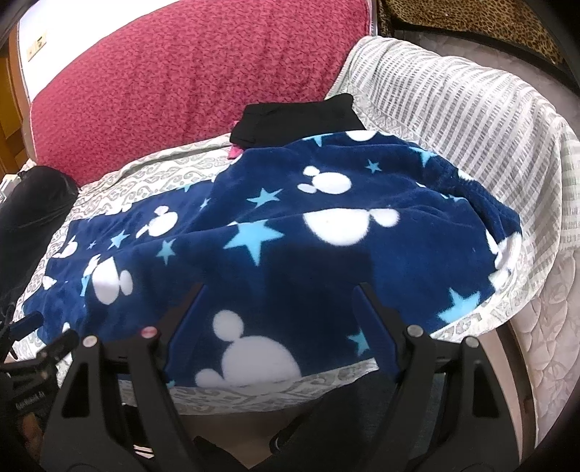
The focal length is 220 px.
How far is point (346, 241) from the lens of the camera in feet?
0.588

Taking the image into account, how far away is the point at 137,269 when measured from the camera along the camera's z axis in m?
0.202

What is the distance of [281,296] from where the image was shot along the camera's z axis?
0.556 feet

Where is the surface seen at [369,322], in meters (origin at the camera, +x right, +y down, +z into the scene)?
(0.038, 0.040, 0.086)

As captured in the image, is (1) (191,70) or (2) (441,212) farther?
(1) (191,70)

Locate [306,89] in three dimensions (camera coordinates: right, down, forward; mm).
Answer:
(63, -370, 496)

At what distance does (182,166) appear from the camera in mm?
477

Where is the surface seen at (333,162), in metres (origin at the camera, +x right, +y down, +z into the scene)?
(0.085, -0.113, 0.348)

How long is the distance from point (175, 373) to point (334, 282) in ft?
0.435

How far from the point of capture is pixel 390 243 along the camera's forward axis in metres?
0.175

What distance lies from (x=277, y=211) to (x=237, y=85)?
40.6 cm

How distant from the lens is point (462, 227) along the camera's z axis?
0.573 ft

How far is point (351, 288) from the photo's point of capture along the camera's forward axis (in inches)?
6.46

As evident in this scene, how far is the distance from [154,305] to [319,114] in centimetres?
45.1

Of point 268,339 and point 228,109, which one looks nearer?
point 268,339

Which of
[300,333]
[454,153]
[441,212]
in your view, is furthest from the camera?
[454,153]

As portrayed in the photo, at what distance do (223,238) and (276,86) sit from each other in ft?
1.548

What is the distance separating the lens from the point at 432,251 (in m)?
0.169

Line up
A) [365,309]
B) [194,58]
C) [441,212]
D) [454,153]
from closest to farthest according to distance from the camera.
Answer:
[365,309] < [441,212] < [454,153] < [194,58]

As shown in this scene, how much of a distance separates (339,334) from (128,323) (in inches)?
8.20

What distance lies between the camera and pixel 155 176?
0.463 m

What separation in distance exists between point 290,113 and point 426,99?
297mm

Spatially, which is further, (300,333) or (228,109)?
(228,109)
